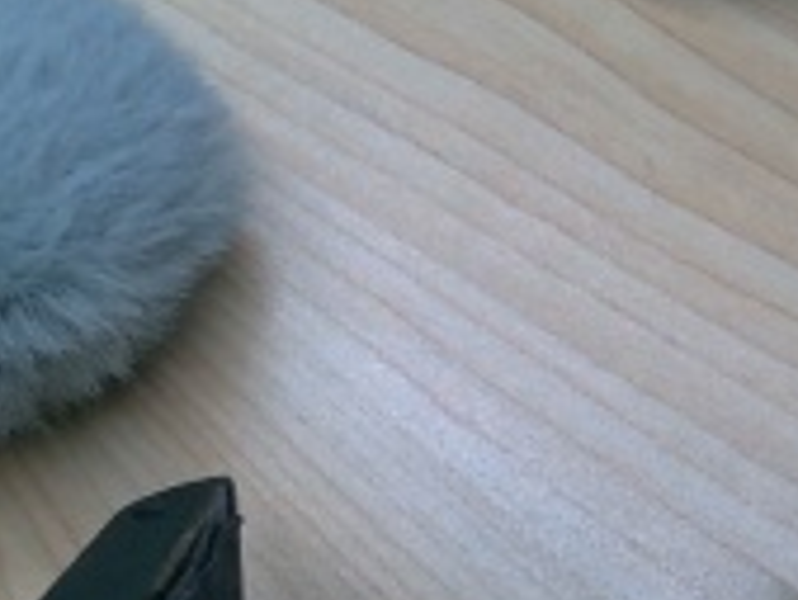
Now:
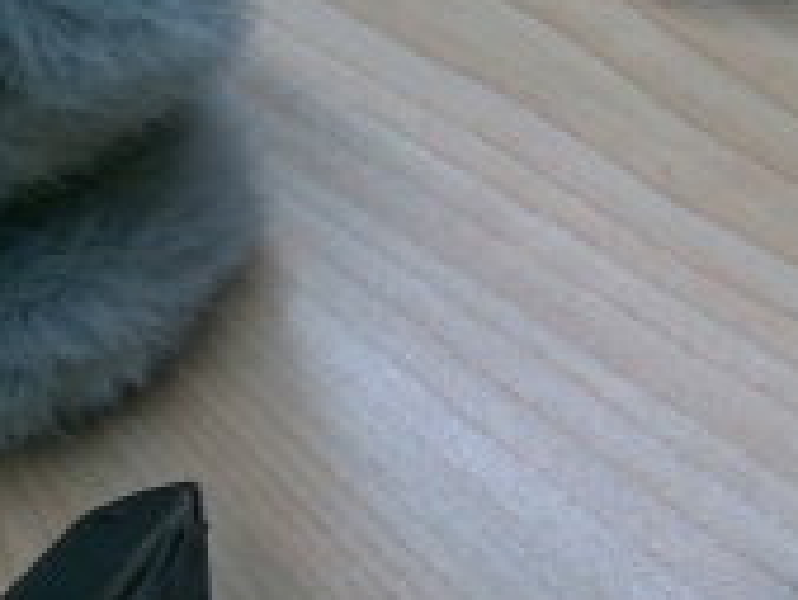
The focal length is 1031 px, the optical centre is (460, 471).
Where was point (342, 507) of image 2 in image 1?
[328, 503]
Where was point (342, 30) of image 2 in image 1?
[325, 24]
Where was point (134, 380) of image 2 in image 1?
[117, 373]
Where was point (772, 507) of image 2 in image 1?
[753, 498]
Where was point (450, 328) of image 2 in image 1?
[435, 322]
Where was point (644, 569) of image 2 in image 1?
[627, 560]
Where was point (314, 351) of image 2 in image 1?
[299, 347]
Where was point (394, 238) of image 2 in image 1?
[378, 233]
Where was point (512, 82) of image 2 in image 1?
[495, 75]
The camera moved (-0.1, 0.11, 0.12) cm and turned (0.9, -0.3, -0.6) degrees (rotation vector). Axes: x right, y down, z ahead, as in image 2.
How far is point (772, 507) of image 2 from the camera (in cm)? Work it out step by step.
Match in image 1: (753, 498)
Lens distortion: small
With the camera's turn undone = (753, 498) rotated by (-0.9, 0.3, 0.6) degrees = (759, 517)
Shift in x = 759 − 772 = -13 px
Pixels from centre = 759 − 460 = 299 px
Depth = (focal length × move right − pixels from centre × move ahead) / shift = (1031 × (-0.1) − 299 × 0.12) / (-13) = (-103.1 − 35.88) / (-13) = -138.98 / (-13) = 10.7 cm
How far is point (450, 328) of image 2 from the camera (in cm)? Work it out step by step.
Match in image 1: (435, 322)
Lens distortion: small
With the camera's turn undone = (435, 322) rotated by (-0.9, 0.3, 0.6) degrees = (442, 338)
Shift in y = 338 − 328 = 10 px
Pixels from centre = 338 − 471 = -133 px
Depth = (focal length × move down − pixels from centre × move ahead) / shift = (1031 × 0.11 − (-133) × 0.12) / 10 = (113.41 − (-15.96)) / 10 = 129.37 / 10 = 12.9 cm
